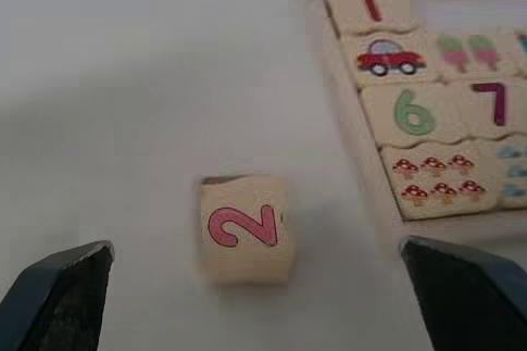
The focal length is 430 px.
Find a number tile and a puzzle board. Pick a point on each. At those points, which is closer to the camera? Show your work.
Number tile: pixel (248, 247), depth ≈ 13.1 cm
Puzzle board: pixel (453, 113), depth ≈ 15.8 cm
Depths: 13.1 < 15.8
Closer to the camera: number tile
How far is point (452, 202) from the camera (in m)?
0.14
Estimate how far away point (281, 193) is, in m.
0.14
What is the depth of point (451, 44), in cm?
17.4
